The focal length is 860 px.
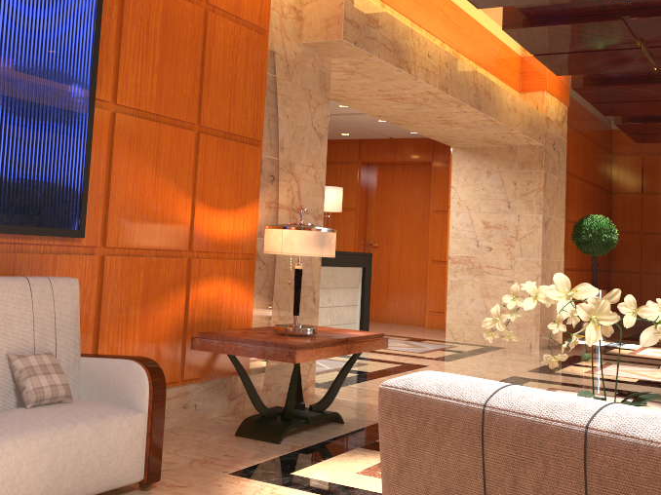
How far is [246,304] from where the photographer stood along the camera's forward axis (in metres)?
6.00

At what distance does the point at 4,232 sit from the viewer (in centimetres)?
399

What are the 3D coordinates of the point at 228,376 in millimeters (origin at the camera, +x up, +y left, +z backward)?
(-865, 689, -5893)

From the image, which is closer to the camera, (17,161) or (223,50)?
(17,161)

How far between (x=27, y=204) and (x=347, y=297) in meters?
7.27

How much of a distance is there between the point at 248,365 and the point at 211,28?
232 cm

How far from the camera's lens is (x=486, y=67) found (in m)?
10.7

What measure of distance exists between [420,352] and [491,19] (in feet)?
13.9

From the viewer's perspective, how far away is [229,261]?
19.0 feet

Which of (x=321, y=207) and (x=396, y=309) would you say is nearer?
(x=321, y=207)

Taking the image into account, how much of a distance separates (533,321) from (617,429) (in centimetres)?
1117

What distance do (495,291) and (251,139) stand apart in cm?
692

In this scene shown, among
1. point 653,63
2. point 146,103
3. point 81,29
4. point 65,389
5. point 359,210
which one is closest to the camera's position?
point 65,389

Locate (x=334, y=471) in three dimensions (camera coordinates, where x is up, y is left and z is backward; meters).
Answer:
(-1.16, -0.02, -4.64)

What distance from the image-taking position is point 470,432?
1.18m

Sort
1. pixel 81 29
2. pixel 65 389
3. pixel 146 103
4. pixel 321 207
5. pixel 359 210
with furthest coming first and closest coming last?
1. pixel 359 210
2. pixel 321 207
3. pixel 146 103
4. pixel 81 29
5. pixel 65 389

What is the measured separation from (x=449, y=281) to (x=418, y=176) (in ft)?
8.67

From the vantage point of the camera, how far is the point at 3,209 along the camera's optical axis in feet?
13.1

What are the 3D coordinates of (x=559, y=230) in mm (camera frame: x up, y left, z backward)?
(262, -3291, -12760)

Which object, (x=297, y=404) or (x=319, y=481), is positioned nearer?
(x=319, y=481)

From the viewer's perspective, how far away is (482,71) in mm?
10577

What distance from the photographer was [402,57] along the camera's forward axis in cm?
747

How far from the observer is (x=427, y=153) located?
14080 mm
